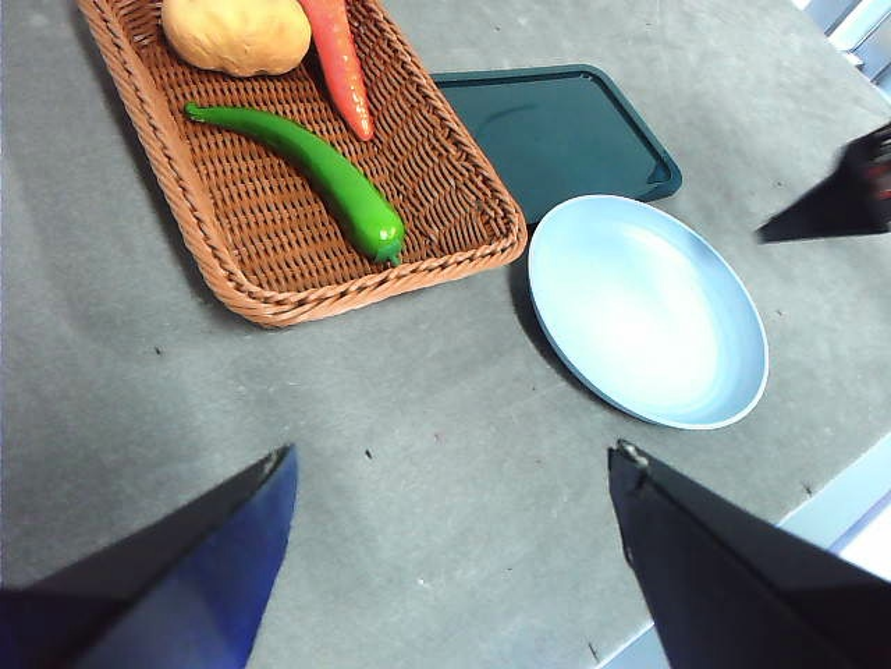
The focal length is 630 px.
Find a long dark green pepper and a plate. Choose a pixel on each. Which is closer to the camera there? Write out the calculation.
Long dark green pepper: at (313, 167), depth ≈ 38.9 cm
Plate: at (648, 314), depth ≈ 47.8 cm
Compare the depths: 38.9 < 47.8
Answer: long dark green pepper
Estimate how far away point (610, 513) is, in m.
0.381
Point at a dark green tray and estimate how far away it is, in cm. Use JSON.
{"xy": [557, 133], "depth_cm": 55.0}
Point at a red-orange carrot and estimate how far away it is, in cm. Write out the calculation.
Pixel: (337, 63)
Opposite edges: (323, 73), (359, 62)
Span in pixels = √((359 - 323)² + (73 - 62)²) = 38 px
Actual span ≈ 2.6 cm
Distance = focal length × actual span / span in pixels = 630 × 2.6 / 38 = 43.1 cm
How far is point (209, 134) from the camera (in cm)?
40.0
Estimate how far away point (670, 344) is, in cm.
47.0
